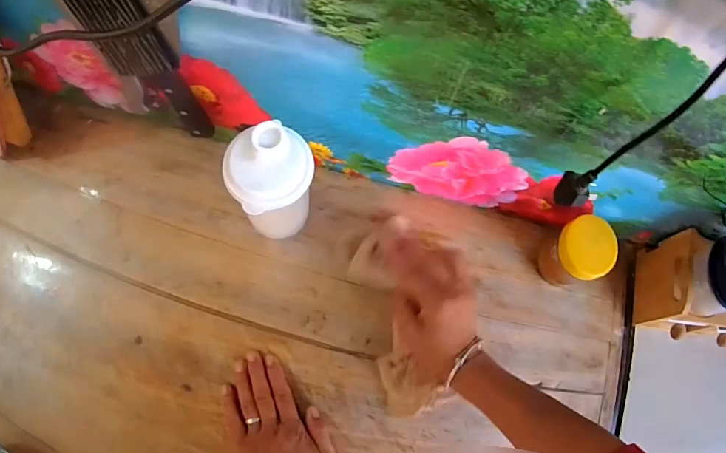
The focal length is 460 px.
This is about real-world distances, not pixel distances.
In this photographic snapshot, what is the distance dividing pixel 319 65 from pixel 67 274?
0.42 m

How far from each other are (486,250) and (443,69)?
28.2 centimetres

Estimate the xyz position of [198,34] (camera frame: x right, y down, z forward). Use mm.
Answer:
(-144, -166, 353)

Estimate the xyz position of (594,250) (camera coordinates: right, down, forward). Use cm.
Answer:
(25.5, 3.3, 45.6)

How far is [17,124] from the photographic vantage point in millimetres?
440

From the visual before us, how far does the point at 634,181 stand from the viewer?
0.41 metres

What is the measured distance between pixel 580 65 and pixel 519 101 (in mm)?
69

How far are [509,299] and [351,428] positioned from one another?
241mm

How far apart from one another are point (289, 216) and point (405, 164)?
5.49 inches

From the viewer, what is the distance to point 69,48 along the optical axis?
425mm

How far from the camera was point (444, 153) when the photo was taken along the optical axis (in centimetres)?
45.5

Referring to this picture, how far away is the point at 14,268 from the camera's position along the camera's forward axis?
482 mm

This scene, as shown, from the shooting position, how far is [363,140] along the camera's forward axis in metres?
0.47

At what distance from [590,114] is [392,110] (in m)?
0.18

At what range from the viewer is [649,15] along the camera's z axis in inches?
8.56

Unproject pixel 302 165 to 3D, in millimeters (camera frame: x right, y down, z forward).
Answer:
(-54, -54, 401)

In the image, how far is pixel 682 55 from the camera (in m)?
0.24

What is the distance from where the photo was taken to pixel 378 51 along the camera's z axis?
1.077ft
